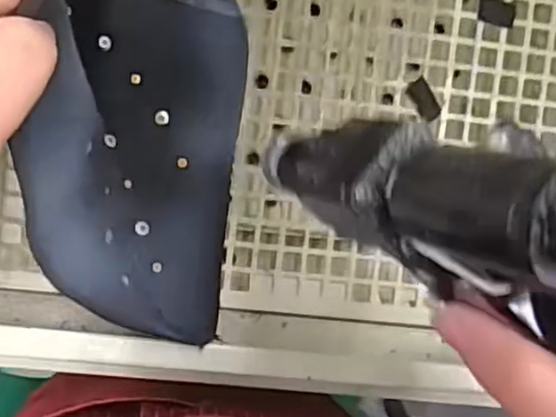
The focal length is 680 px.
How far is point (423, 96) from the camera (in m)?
0.363
